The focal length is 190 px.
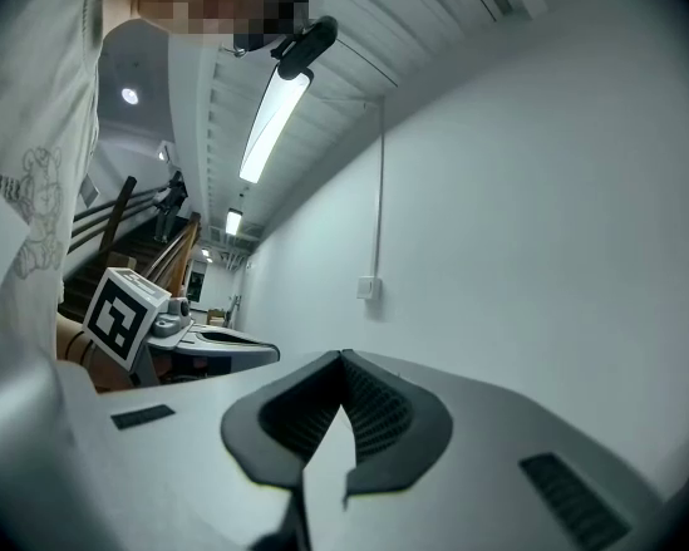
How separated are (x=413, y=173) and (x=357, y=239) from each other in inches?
15.44

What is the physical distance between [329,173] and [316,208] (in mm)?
312

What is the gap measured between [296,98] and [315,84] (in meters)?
0.396

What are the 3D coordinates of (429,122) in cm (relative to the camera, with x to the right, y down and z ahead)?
(37.7, -65.0, 63.1)

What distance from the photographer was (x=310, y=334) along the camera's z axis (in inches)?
42.81

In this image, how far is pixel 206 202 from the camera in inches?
96.97

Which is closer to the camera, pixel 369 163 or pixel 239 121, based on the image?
pixel 369 163

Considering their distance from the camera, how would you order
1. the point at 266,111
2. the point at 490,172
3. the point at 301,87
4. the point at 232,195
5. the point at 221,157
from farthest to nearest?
1. the point at 232,195
2. the point at 221,157
3. the point at 266,111
4. the point at 301,87
5. the point at 490,172

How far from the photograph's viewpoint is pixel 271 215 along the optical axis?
3045mm

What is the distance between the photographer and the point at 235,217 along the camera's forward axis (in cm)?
243.9

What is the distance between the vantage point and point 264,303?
216.5 centimetres

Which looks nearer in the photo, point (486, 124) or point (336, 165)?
point (486, 124)

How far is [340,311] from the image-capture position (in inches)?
35.25

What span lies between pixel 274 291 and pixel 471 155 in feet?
6.304

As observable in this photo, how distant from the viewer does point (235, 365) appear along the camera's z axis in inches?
6.32

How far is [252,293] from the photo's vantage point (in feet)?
9.523

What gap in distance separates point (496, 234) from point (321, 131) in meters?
1.527

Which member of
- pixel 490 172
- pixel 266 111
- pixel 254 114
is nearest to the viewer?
pixel 490 172

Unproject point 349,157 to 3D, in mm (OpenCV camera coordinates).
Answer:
(40, -811, 1164)

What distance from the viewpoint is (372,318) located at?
0.724 m

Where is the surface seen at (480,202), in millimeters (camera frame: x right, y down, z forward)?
(388, -199, 453)

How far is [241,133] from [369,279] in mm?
1785

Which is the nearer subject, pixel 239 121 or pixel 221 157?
pixel 239 121
